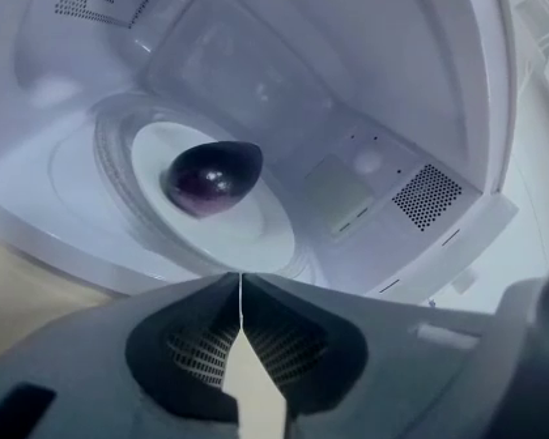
sensor-to-surface at 362,133 distance: 25.7cm
straight-line distance the surface at 362,133 to the surface at 60,205: 32.4cm
distance from camera to the surface at 175,33: 16.6cm
real distance the surface at 174,50 to the surface at 175,33: 2.4cm
the surface at 174,50 range from camera: 18.3cm
measured depth of the surface at 230,75: 23.4cm
the surface at 96,56 or the surface at 221,33 farther away: the surface at 221,33
